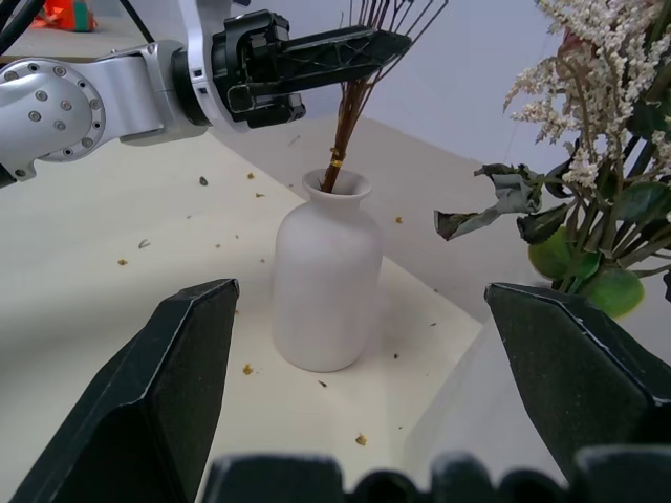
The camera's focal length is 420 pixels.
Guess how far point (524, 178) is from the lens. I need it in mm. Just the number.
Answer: 161
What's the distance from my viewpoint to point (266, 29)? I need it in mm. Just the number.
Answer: 223
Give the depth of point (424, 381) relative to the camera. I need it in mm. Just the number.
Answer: 326
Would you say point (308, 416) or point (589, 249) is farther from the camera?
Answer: point (308, 416)
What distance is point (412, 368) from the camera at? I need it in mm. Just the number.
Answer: 336
